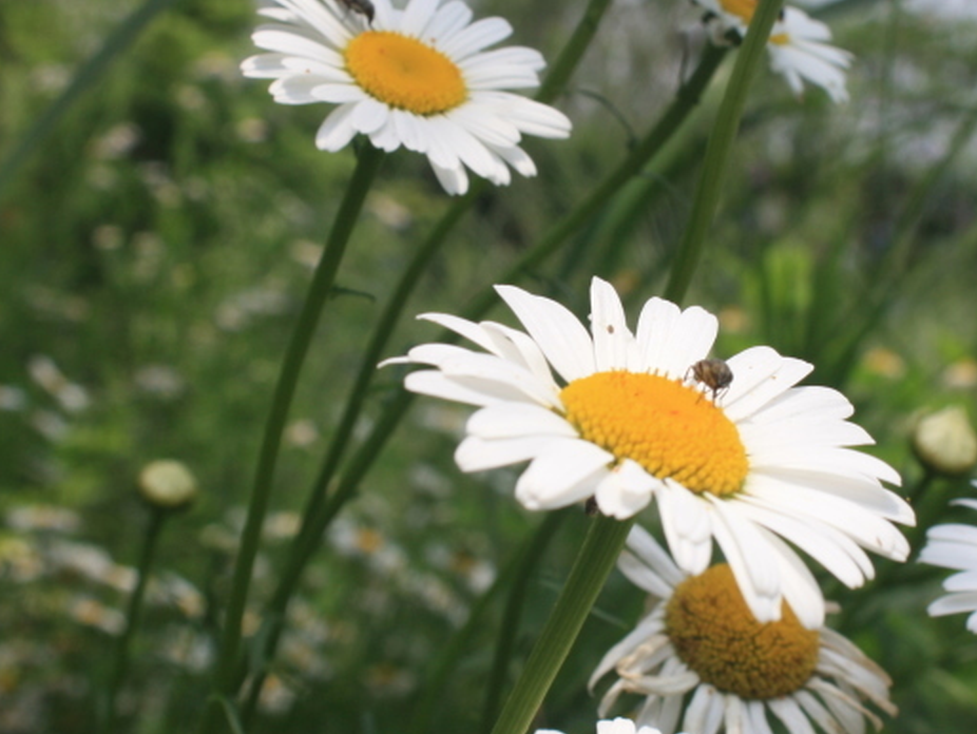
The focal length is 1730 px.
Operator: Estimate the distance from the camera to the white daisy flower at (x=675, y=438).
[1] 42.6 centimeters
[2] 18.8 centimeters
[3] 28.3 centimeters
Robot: 2
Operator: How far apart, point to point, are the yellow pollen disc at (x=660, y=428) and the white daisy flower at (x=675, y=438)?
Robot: 0.2 centimeters.
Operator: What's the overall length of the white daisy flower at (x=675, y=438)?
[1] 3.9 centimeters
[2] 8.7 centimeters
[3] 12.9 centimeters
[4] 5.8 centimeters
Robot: 4
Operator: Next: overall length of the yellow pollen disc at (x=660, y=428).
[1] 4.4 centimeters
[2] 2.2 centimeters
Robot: 2
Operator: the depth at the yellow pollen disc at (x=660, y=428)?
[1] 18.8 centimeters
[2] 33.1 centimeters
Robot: 1
